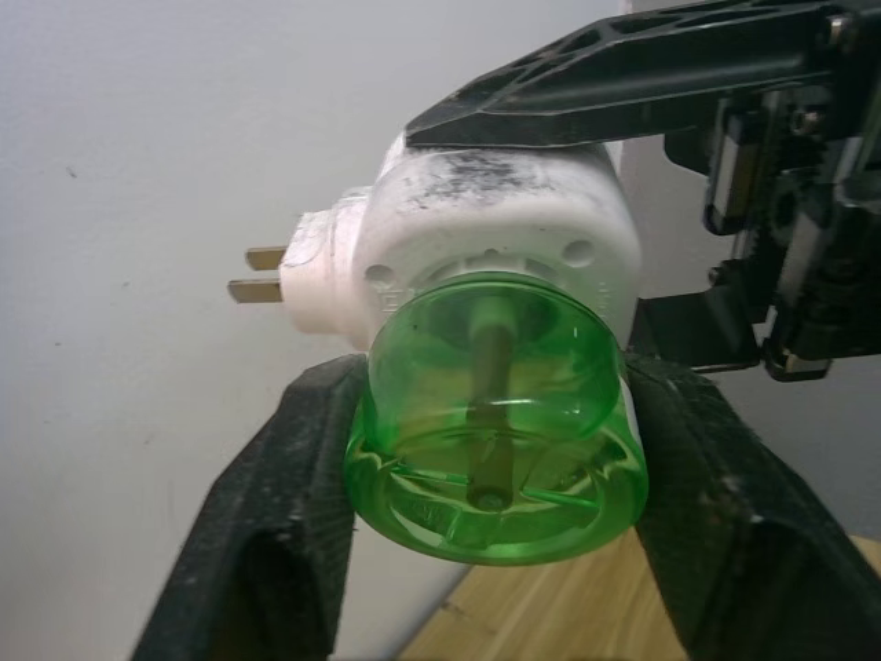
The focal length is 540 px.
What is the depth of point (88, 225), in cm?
19.0
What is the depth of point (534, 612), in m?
0.357
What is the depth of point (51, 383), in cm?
18.3
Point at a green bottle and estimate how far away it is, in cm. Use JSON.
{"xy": [493, 453], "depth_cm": 7.2}
